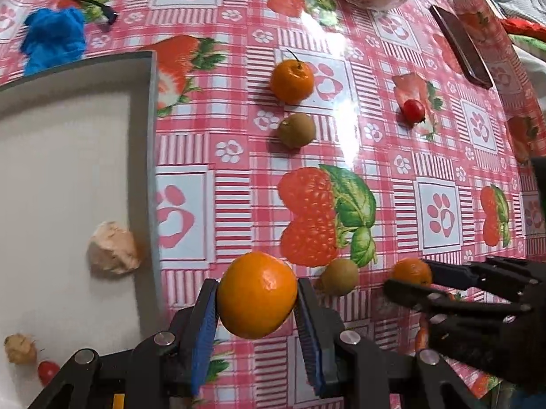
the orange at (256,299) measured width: 3 centimeters.
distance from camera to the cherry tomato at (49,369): 13 centimeters.
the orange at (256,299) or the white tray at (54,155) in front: The orange.
